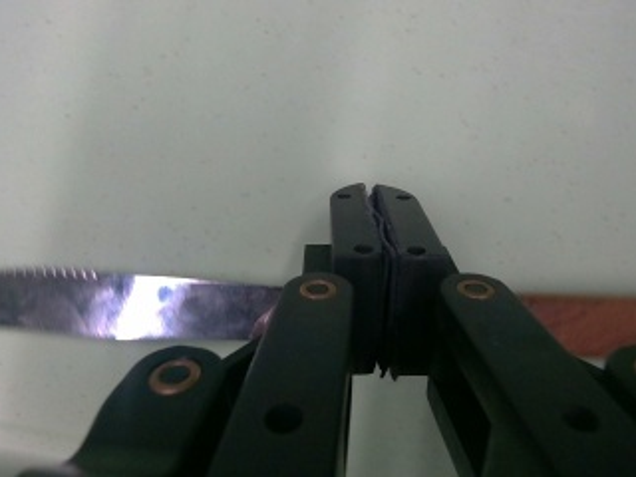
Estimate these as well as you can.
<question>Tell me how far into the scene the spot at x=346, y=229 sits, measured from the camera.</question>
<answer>Approximately 8.5 centimetres.</answer>
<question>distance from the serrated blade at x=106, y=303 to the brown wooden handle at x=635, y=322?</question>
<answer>About 12.9 centimetres apart.</answer>
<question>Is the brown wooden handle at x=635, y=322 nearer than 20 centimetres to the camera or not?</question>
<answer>yes</answer>
